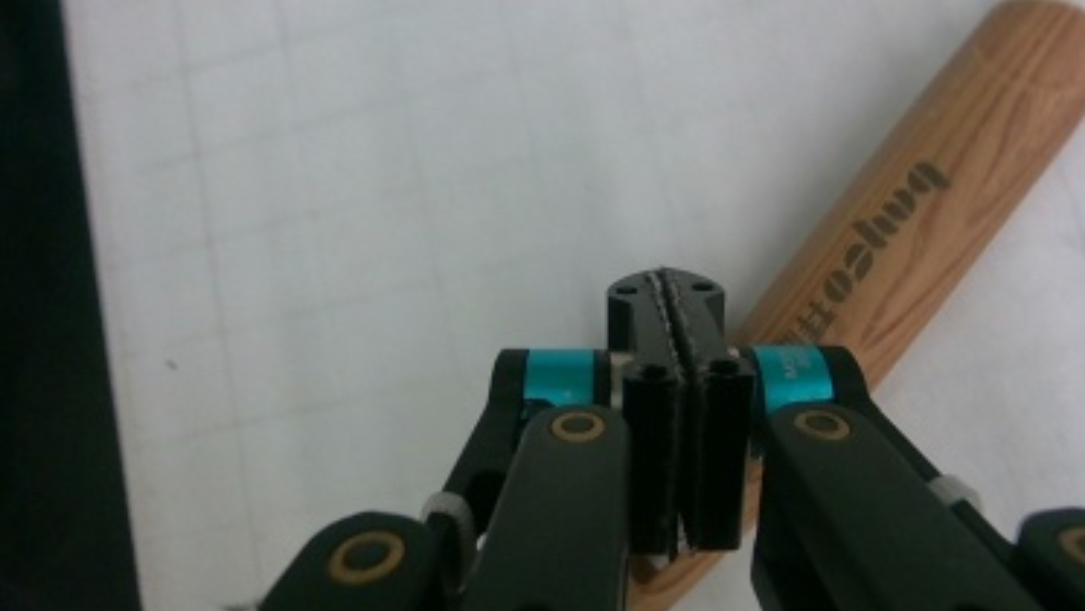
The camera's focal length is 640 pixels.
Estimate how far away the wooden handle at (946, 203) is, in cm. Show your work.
Physical size ≈ 2.2 cm
Edges: (880, 151), (989, 238)
Apparent size = √((989 - 880)² + (238 - 151)²) = 139 px
Depth = focal length · physical size / apparent size = 640 · 2.2 / 139 = 10.1 cm
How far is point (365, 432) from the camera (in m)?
0.12
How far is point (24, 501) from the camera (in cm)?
13.1
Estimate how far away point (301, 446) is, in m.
0.12
